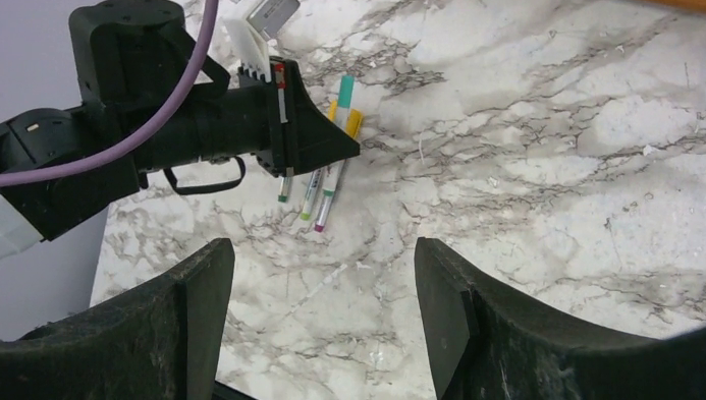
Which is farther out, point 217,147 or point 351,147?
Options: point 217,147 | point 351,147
point 351,147
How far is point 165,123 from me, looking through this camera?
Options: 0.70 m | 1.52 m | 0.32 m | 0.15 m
0.32 m
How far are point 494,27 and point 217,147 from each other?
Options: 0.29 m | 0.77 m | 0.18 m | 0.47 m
0.29 m
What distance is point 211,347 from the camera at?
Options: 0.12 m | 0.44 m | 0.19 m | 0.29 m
0.12 m
